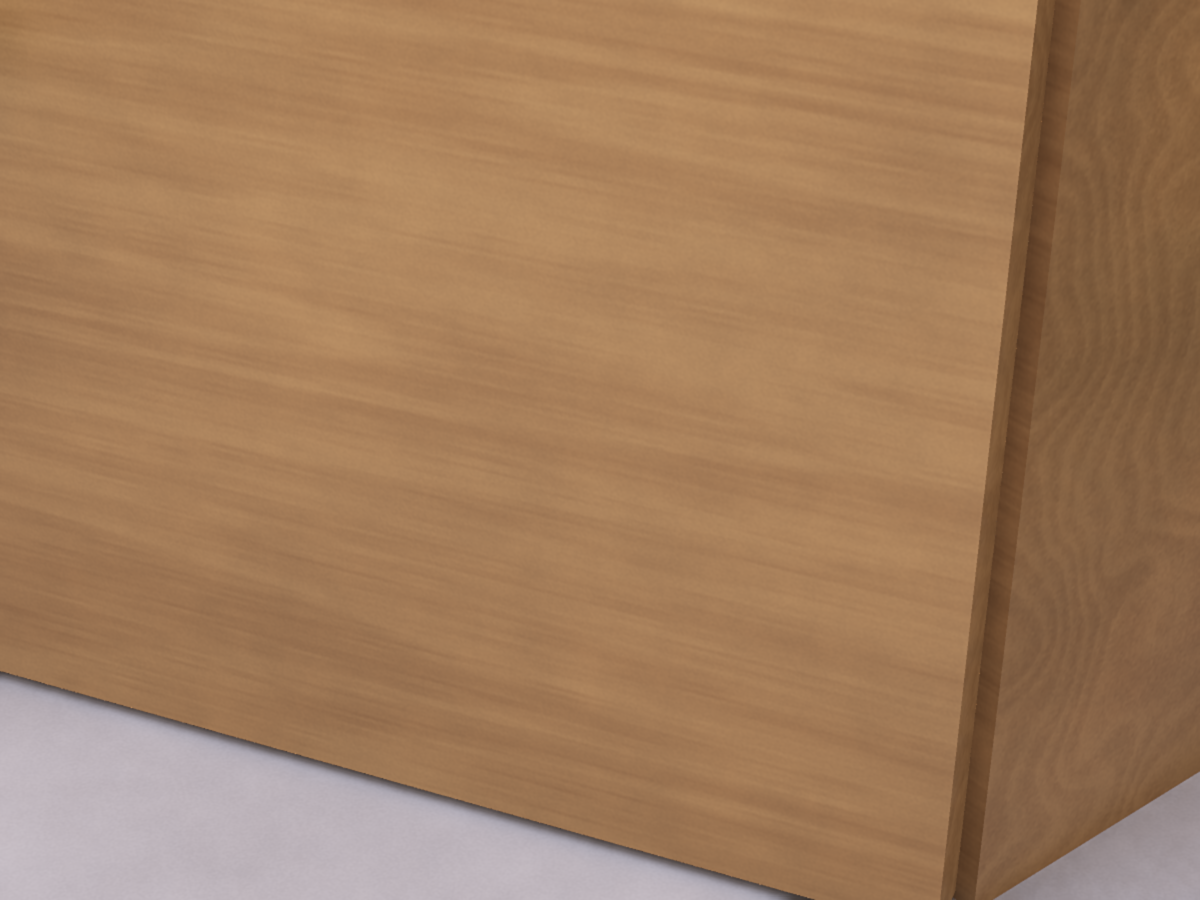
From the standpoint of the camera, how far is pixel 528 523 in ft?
1.68

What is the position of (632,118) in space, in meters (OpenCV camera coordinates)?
(0.006, -0.059, 0.456)

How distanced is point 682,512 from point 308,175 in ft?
0.32

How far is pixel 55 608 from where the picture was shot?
576 millimetres

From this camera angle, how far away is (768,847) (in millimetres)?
527

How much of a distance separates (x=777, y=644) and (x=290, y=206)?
12.8 cm

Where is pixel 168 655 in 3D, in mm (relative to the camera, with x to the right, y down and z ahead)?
(-96, 46, 569)

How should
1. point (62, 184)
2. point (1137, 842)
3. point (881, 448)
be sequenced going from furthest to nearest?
1. point (1137, 842)
2. point (62, 184)
3. point (881, 448)

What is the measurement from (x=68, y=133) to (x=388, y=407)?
84mm

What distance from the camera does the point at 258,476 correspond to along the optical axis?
20.97 inches

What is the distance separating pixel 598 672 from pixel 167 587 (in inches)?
4.04

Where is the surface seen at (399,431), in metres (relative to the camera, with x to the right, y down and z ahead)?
(-0.040, -0.004, 0.512)

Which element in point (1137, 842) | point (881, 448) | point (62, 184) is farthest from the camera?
point (1137, 842)

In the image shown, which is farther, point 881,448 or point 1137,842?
point 1137,842

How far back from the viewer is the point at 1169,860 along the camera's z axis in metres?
0.55

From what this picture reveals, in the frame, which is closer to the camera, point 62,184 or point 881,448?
point 881,448

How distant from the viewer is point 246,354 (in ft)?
1.70

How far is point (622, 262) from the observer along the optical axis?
1.547 ft

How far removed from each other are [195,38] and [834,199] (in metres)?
0.13

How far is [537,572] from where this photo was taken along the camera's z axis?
1.692ft

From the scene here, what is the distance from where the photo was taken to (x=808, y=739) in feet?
1.67

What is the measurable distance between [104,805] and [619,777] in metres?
0.12
